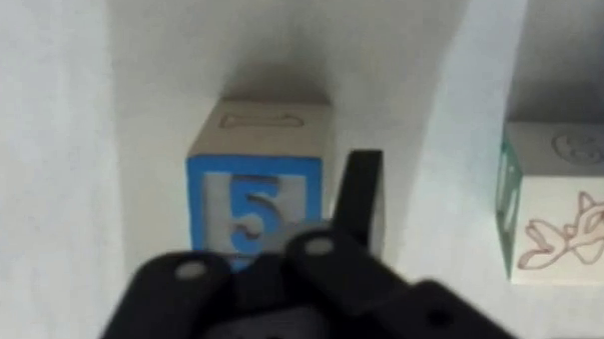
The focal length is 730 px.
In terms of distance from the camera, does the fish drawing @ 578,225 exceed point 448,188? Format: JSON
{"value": false}
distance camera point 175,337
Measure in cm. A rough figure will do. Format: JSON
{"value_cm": 10}
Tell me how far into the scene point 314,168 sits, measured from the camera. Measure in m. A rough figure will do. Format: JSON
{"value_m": 0.16}
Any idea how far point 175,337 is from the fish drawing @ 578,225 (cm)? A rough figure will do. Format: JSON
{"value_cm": 10}
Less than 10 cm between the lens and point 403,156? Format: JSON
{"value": false}
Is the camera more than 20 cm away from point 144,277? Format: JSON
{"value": false}
